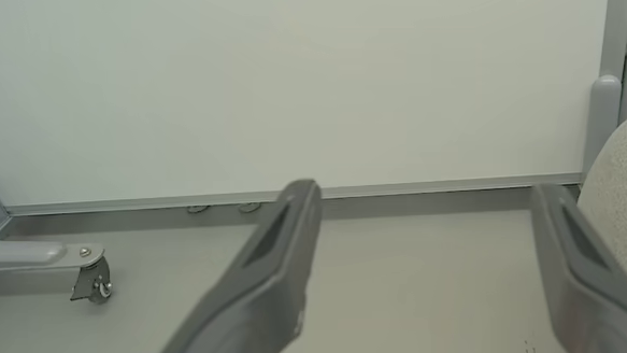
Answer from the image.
distance from camera to point (625, 95) ... 66.0 centimeters.
depth of point (495, 110) ... 70.7 centimeters.
point-to-point distance point (569, 257)–point (625, 95) ... 70.4 centimeters.
depth gap point (440, 238) vs point (537, 71) ... 12.9 centimeters.
point (351, 78) behind point (569, 257) (depth) ... 63.9 centimeters.
distance camera to point (379, 241) ... 82.2 centimeters.
Distance (point (379, 241), point (440, 238)) ... 9.5 centimeters.
